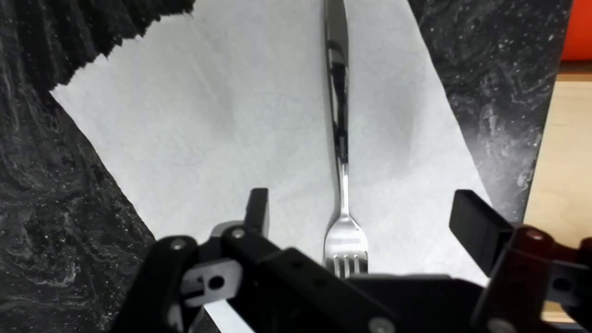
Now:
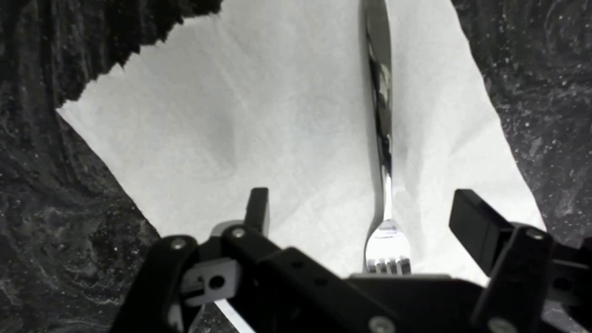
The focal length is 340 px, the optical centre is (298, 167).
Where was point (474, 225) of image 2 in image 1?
on the gripper
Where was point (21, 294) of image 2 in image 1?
out of view
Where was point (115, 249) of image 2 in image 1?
[46, 236]
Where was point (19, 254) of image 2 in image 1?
out of view
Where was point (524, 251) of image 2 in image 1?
on the gripper
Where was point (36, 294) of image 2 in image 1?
out of view
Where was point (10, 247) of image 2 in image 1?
out of view
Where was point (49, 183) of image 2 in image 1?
out of view
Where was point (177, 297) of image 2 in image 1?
on the gripper
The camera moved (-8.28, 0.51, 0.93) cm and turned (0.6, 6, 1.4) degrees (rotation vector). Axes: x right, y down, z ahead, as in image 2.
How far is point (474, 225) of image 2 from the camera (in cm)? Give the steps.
In image 1: it moves with the camera, so can't triangulate
Depth by eye ≈ 14.0 cm
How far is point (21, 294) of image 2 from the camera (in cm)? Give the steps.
In image 1: out of view, so can't triangulate
Depth by eye ≈ 20.5 cm
